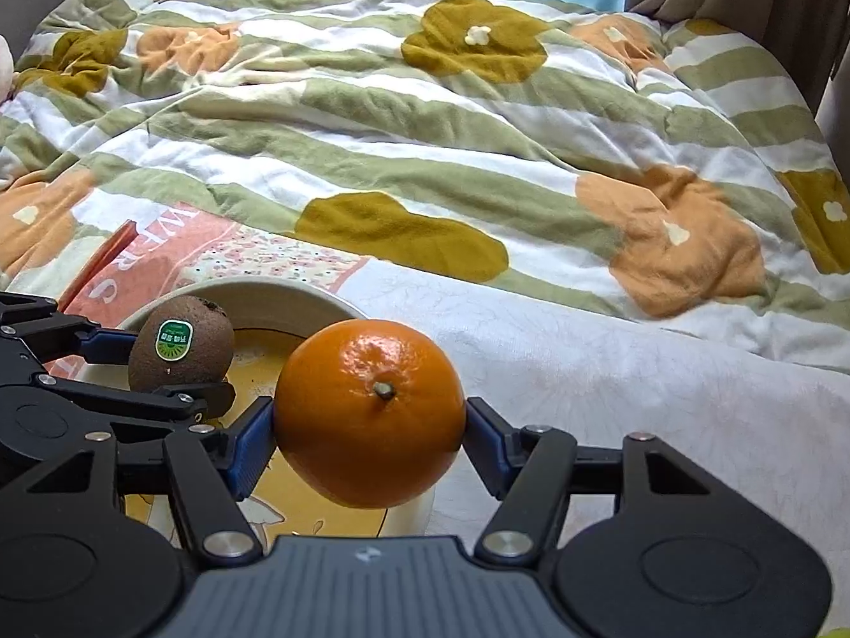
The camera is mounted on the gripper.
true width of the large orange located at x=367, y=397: 5.2 cm
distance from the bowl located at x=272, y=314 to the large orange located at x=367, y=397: 15.2 cm
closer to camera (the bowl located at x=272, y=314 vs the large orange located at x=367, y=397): the large orange
